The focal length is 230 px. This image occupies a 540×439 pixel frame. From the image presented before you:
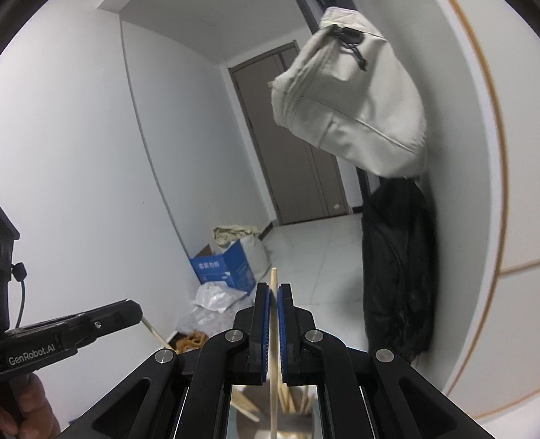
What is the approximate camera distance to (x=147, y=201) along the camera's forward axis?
48.20 inches

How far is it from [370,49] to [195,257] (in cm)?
146.0

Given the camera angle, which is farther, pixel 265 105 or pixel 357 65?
pixel 265 105

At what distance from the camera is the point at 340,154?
0.30 m

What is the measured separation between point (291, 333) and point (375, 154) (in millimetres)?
268

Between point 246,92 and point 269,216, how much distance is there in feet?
4.97

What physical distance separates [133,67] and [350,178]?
2.26 meters

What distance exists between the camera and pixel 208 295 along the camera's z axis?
1.31 metres

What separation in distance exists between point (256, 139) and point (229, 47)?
3.962 ft

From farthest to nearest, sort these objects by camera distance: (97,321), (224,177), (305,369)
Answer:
(224,177)
(97,321)
(305,369)

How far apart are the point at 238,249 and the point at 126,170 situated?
0.88 meters

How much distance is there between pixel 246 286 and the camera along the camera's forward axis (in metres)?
1.50

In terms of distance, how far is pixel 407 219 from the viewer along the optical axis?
33.5 cm

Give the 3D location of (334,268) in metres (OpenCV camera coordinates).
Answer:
(0.454, 0.339, 1.522)

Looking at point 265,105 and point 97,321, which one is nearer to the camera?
point 97,321

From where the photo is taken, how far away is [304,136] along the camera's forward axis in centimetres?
30.9

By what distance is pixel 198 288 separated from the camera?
1.45 metres

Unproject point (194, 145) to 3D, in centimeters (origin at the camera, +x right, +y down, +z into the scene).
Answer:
(-60.7, -59.9, 170.1)

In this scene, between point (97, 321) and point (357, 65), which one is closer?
point (97, 321)

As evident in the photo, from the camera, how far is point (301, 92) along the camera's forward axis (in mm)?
247

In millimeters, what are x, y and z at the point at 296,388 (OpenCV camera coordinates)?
(32, 209, 224)

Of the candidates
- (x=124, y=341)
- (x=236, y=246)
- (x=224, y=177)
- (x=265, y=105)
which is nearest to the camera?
(x=124, y=341)

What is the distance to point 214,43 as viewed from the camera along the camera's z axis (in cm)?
199.2
